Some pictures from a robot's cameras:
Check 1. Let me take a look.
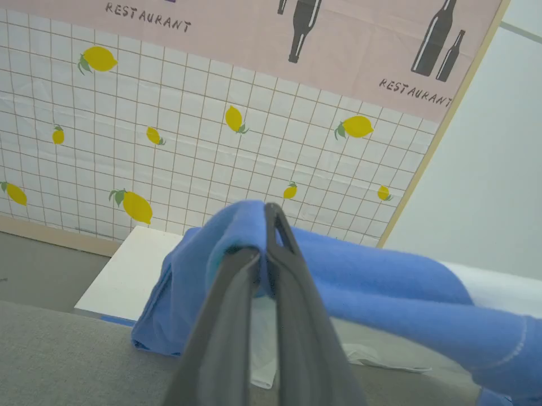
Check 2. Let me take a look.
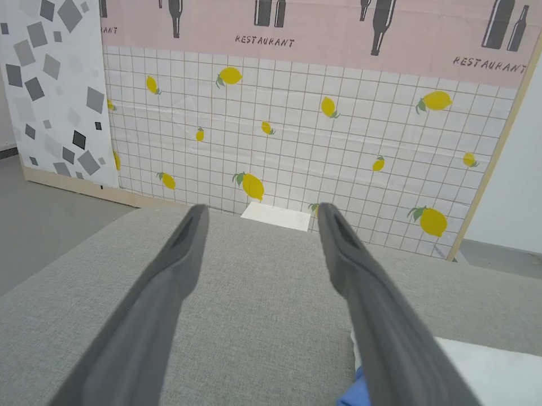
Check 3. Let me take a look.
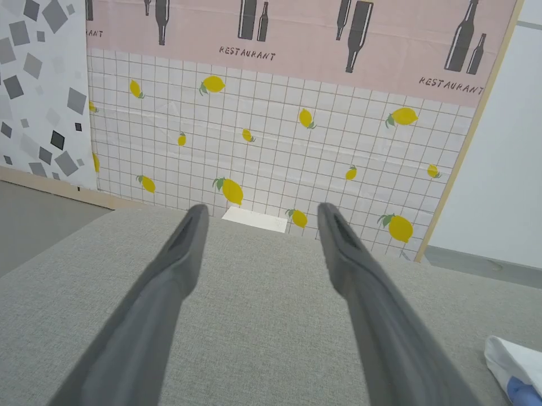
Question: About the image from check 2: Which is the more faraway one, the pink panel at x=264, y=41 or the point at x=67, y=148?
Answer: the point at x=67, y=148

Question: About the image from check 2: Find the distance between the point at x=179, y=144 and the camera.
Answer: 99.0 centimeters

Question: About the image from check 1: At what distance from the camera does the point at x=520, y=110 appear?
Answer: 84.5 centimeters

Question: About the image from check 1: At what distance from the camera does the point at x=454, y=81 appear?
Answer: 62.1 centimeters

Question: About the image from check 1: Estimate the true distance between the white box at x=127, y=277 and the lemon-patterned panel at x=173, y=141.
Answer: 33.7 centimeters

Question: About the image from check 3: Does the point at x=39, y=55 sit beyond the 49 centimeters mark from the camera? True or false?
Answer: true

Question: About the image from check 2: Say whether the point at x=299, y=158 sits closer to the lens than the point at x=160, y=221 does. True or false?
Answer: false

